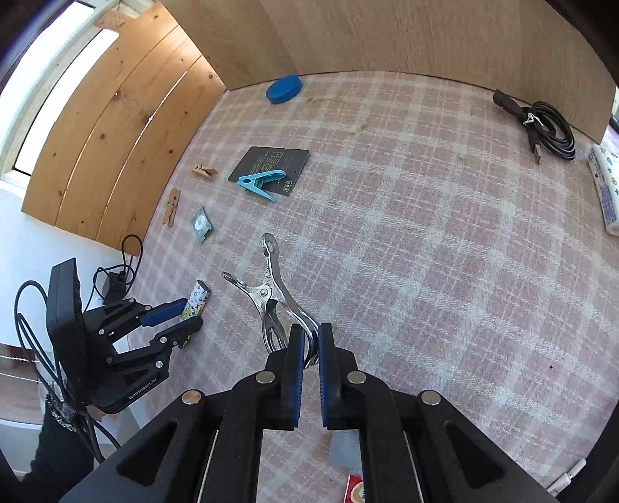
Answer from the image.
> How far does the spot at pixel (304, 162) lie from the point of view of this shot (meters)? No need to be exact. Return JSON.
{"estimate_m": 0.21}
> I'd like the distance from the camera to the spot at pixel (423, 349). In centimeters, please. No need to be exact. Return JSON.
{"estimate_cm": 14}
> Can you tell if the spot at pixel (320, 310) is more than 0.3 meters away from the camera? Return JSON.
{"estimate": false}
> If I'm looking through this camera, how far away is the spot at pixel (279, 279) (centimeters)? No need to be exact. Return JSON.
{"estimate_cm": 15}
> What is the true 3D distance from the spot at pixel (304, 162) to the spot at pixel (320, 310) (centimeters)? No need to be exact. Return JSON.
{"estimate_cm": 14}
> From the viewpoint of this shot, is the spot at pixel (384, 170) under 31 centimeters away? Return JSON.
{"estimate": true}
